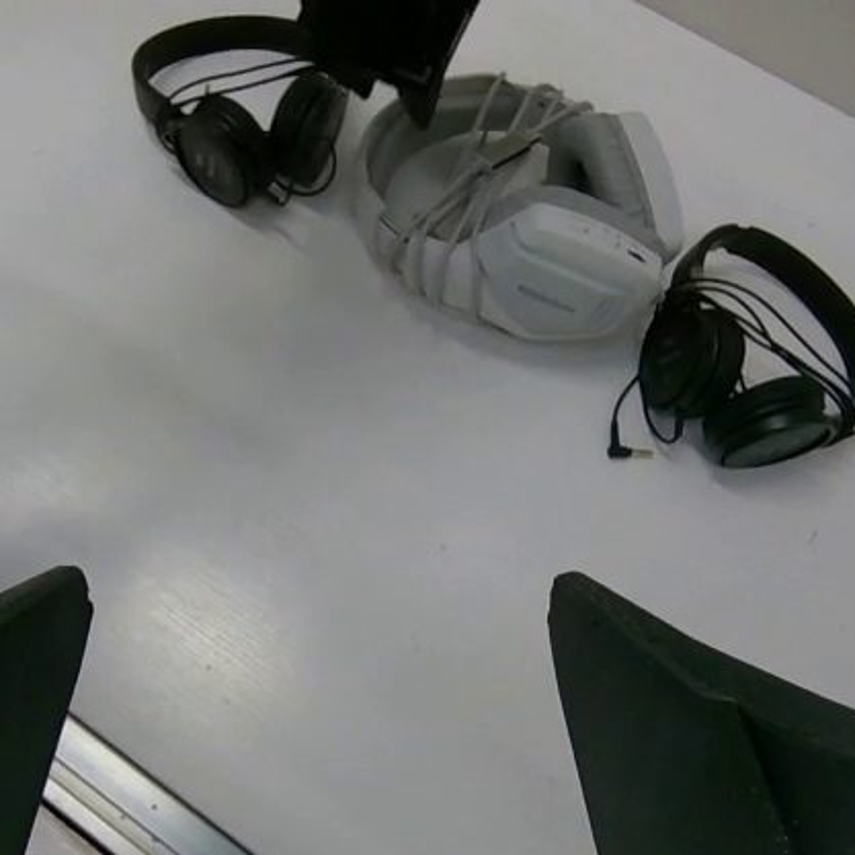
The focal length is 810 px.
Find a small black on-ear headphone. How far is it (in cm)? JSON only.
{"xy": [771, 421], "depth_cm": 45.9}
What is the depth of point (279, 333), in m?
0.519
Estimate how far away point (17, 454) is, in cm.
47.6
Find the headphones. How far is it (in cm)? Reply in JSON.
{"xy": [548, 261], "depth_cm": 45.5}
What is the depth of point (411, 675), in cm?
44.5
